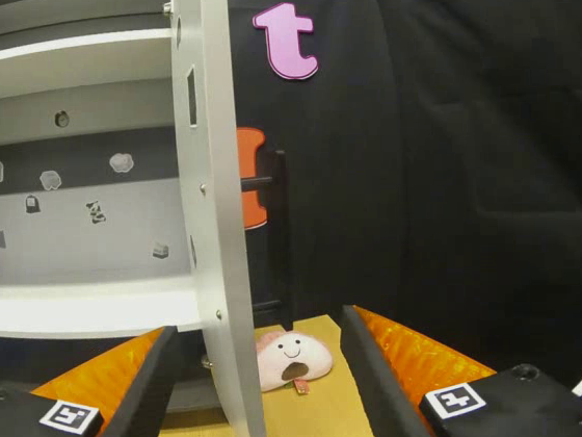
For the log: distance between the pink plush toy near (292, 357) and the spot at pixel (364, 94)?
92.7 cm.
How far back from the lens is the pink plush toy near (292, 357)?
72.0 cm.
From where this photo was taken, how far away is the spot at pixel (372, 219)?
113.5 cm.
Does the spot at pixel (140, 79) lie farther from the camera than the spot at pixel (153, 394)?
Yes.
From where this photo was taken, how far away is the spot at pixel (337, 299)?
115.4 cm.
If you measured from the camera, how much farther would the spot at pixel (364, 94) be than the spot at pixel (95, 82)?
51.6 cm.
Depth reading at the spot at pixel (318, 306)?
113.6 cm.
So how far is the spot at pixel (372, 219) from the spot at pixel (140, 79)?
87.2 cm.
